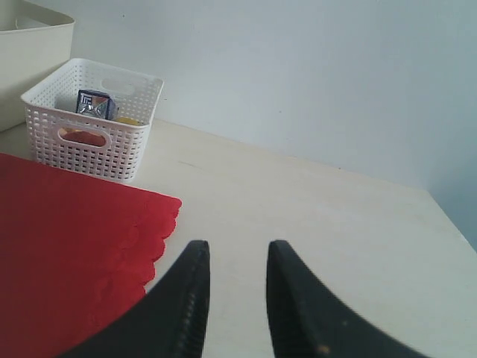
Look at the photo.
Query: So is the red cloth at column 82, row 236 left of the fingers, or right of them?
Result: Left.
Query: What is the projected distance from the fingertips to the red cloth along the approach direction?
Result: ~8.9 inches.
